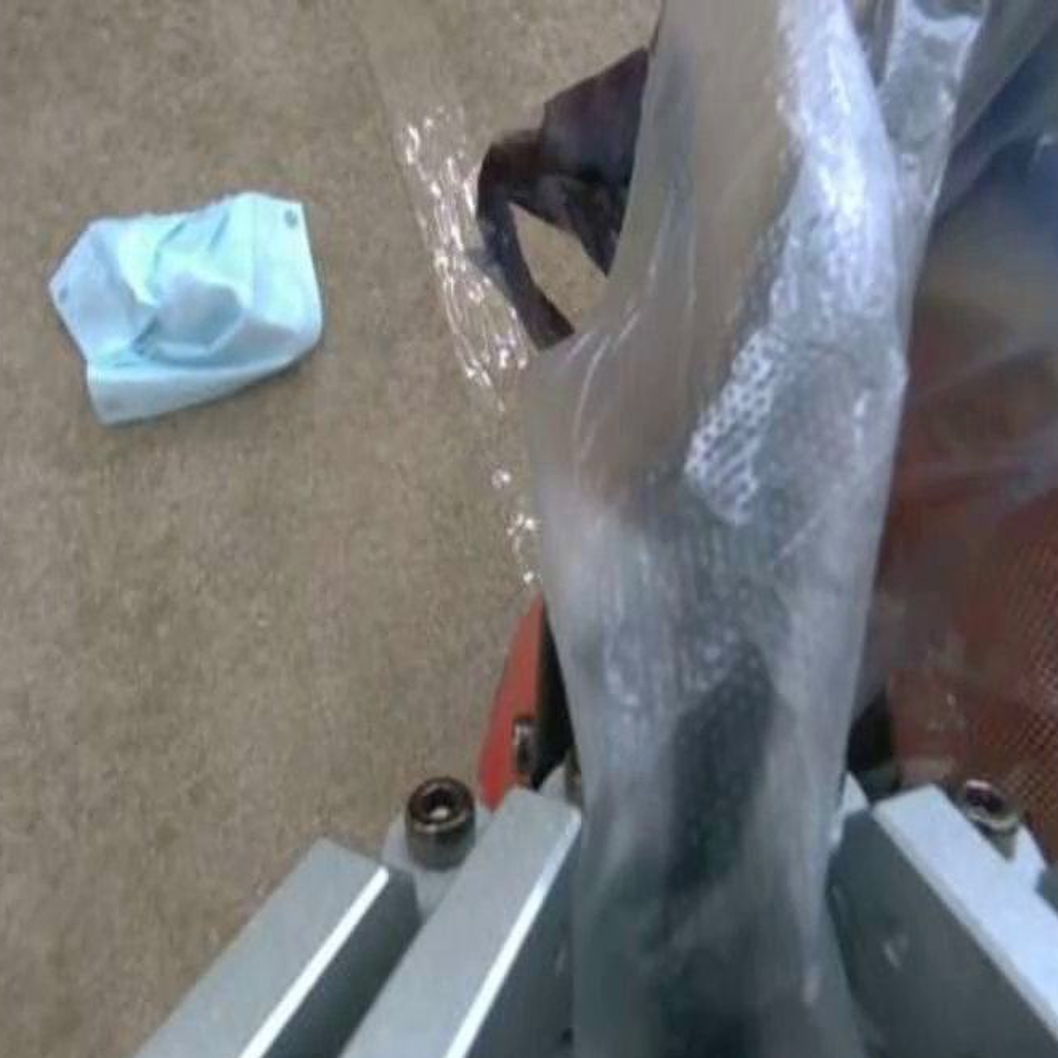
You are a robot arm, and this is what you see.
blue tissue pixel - [193, 304]
